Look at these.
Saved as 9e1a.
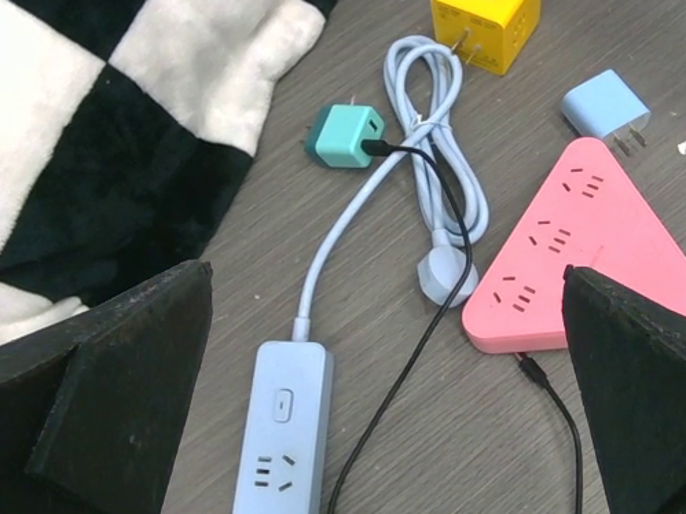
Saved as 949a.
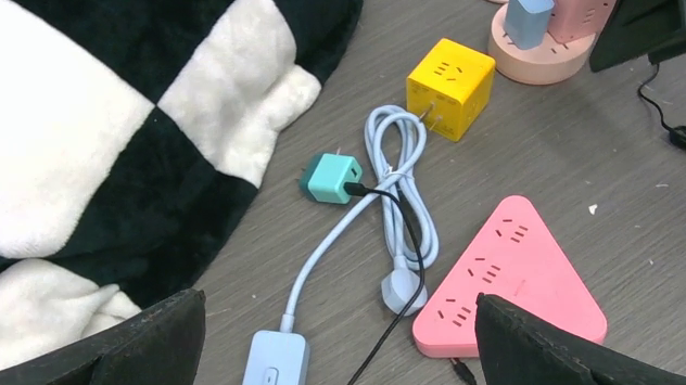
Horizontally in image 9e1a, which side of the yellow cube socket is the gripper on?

left

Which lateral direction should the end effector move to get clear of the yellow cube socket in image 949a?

left

